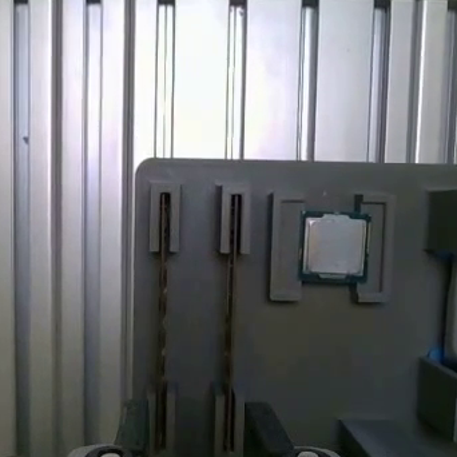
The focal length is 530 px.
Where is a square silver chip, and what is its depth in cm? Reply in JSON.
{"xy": [336, 235], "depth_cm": 27.5}
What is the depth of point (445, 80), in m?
0.287
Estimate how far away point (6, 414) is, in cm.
30.2
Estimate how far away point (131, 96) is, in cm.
28.8
